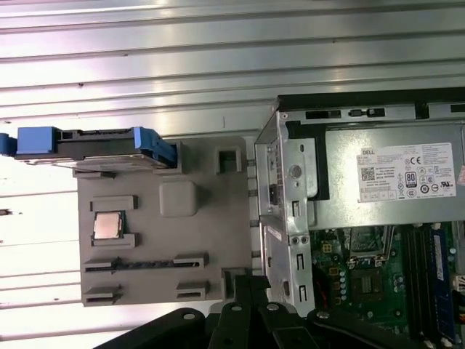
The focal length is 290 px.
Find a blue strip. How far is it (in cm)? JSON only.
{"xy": [34, 139], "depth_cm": 21.6}
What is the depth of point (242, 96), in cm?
38.4
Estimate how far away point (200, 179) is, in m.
0.37
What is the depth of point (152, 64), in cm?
38.3
